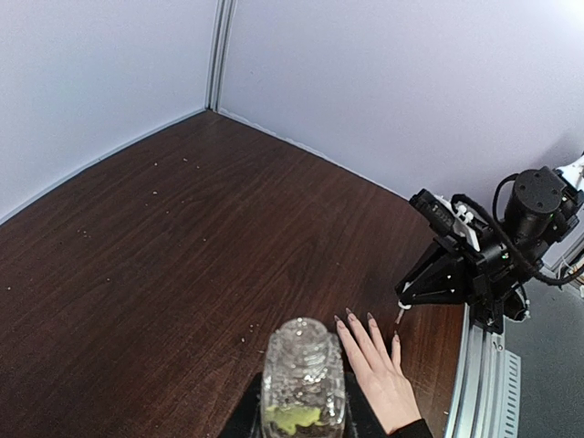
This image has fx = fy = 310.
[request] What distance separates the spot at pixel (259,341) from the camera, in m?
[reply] 0.340 m
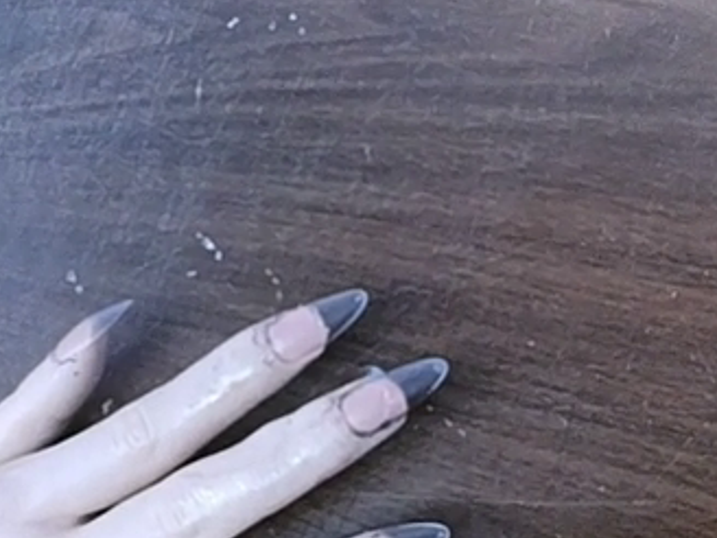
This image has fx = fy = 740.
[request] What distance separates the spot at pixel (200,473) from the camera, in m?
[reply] 0.138 m
